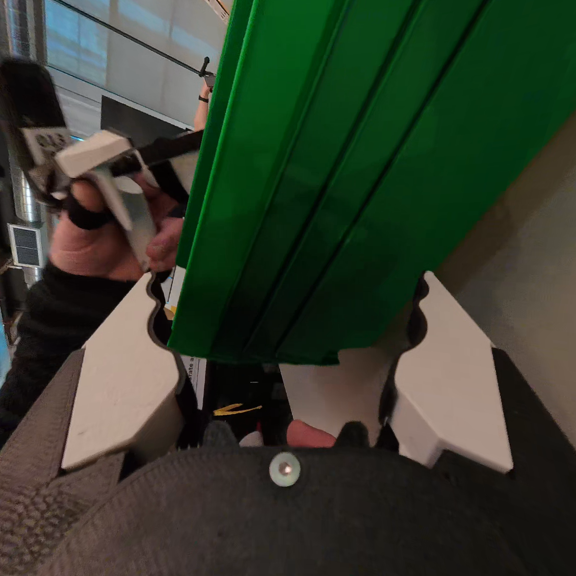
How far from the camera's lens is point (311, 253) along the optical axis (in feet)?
0.50

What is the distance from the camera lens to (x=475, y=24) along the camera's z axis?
10.2 centimetres

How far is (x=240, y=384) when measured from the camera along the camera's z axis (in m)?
1.66

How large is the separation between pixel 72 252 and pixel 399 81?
0.890 ft

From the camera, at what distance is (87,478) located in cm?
5.1

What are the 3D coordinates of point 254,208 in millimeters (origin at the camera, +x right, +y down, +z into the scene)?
(-16, -38, 125)

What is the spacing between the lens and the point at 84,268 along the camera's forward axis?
9.50 inches

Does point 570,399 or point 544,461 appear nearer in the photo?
point 544,461

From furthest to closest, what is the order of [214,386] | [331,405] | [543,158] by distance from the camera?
1. [214,386]
2. [331,405]
3. [543,158]

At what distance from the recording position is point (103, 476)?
52mm

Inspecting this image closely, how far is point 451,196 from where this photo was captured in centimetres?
15.6

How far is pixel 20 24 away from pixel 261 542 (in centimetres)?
470.2

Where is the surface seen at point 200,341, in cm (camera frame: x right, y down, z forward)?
(-5.7, 3.4, 17.1)

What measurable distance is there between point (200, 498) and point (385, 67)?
0.481 ft

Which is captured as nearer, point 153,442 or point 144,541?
point 144,541

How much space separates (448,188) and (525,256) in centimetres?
6.4

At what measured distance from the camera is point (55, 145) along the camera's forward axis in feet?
0.77

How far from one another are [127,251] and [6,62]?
15.6 centimetres

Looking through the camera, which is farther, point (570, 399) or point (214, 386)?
point (214, 386)

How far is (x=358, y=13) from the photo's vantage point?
91 mm

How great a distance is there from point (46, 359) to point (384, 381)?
34.1 centimetres

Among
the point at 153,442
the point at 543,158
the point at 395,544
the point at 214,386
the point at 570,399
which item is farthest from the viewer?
the point at 214,386

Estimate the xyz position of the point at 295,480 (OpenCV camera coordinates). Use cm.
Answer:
(0.1, 3.7, 5.1)
